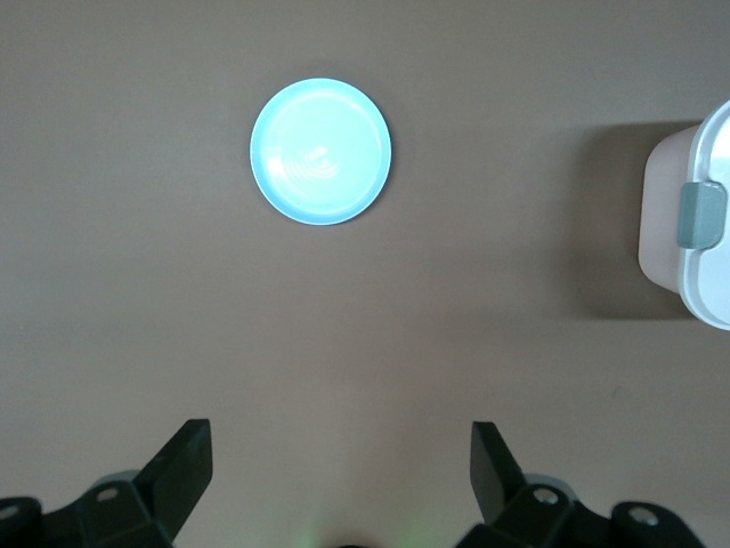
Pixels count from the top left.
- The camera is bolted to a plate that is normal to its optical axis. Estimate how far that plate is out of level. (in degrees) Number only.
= 10
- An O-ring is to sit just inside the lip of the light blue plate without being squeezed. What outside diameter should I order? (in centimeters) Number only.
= 16.8
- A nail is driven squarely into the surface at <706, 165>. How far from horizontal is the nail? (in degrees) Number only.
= 70
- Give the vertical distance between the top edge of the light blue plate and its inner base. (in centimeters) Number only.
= 1.0
